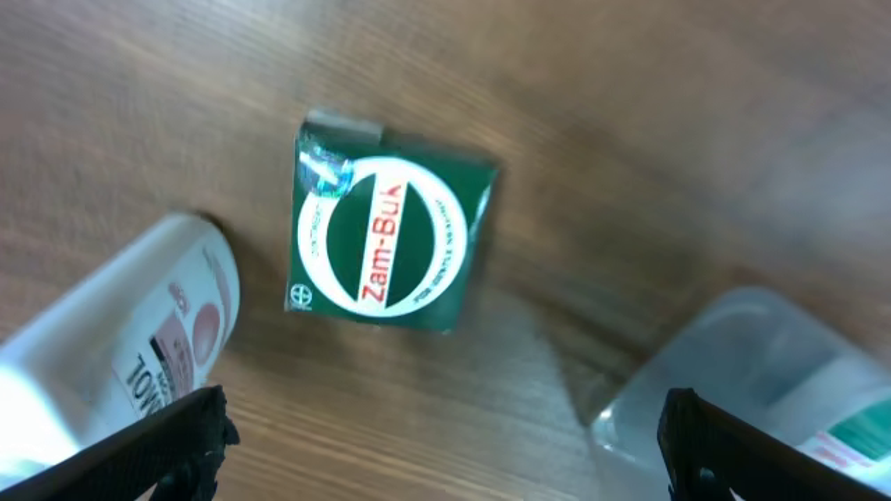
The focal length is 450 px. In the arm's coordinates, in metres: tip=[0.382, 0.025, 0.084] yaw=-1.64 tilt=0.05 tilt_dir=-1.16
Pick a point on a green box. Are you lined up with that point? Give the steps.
Green box: at (387, 237)
Spot straight below the gripper: (435, 267)
Offset right in the image ≈ -0.016 m
Offset up in the image ≈ 0.011 m
Image right, in the arm's axes = (cos(yaw), sin(yaw)) = (cos(-1.64), sin(-1.64)) = (-0.069, -0.998)
Image up, in the arm's axes = (-sin(yaw), cos(yaw)) = (0.998, -0.069)
Move = offset right × image right + offset up × image up = -0.016 × (-0.069, -0.998) + 0.011 × (0.998, -0.069) = (0.012, 0.015) m
Goal = tip + move = (0.382, 0.025) + (0.012, 0.015) = (0.394, 0.040) m
Distance to move = √(0.012² + 0.015²) = 0.019 m
Lined up (within 0.02 m)? 0.019 < 0.02, so yes
